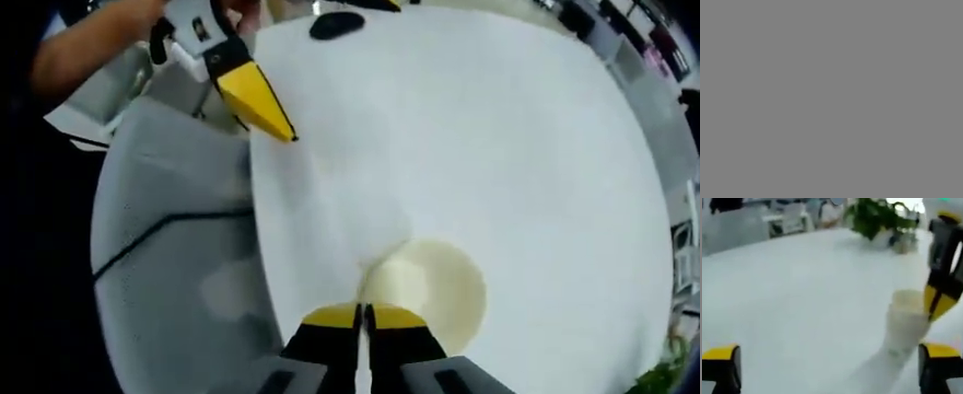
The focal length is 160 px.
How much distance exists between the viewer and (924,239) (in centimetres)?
122.4

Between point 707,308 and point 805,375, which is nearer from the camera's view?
point 805,375

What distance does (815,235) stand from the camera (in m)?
1.16

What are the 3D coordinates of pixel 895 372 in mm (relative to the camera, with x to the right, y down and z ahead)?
(107, 134, 246)

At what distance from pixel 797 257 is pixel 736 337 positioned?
503mm

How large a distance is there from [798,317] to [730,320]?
0.17 meters

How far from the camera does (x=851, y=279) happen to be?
1.771 feet

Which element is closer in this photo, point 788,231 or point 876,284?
point 876,284

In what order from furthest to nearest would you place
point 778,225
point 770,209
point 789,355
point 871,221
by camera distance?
point 770,209
point 778,225
point 871,221
point 789,355

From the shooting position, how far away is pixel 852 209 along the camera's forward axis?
79.1cm

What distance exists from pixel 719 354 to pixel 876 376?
0.776 ft

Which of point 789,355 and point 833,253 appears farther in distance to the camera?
point 833,253

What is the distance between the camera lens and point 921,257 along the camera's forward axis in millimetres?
767

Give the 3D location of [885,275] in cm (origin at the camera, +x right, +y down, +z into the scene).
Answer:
(18.9, -6.8, 56.5)

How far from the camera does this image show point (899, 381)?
231mm

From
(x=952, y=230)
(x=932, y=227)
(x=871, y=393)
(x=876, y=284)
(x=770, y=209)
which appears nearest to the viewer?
(x=952, y=230)

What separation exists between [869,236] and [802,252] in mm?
361

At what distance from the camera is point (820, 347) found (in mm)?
300

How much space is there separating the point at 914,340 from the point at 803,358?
0.19 metres

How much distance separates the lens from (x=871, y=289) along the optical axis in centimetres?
48.7

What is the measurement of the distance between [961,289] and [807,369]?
0.26 m

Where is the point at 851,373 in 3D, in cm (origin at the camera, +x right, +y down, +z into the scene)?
(3.2, 13.0, 25.1)

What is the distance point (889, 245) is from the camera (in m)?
0.89
